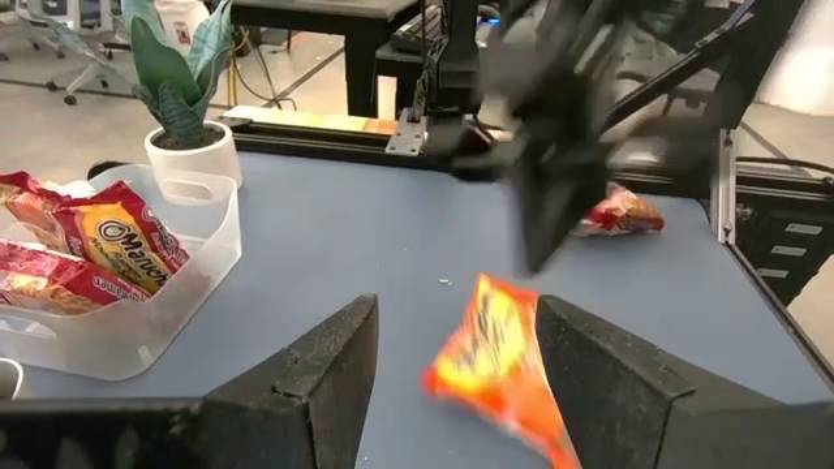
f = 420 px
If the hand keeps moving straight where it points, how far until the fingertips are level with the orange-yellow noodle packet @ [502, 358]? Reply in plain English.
In the gripper's forward direction, the gap from the tips to the orange-yellow noodle packet @ [502, 358] measures 169 mm.
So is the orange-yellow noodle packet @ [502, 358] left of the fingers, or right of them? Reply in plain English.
To grasp the orange-yellow noodle packet @ [502, 358], the jaws have to slide right.
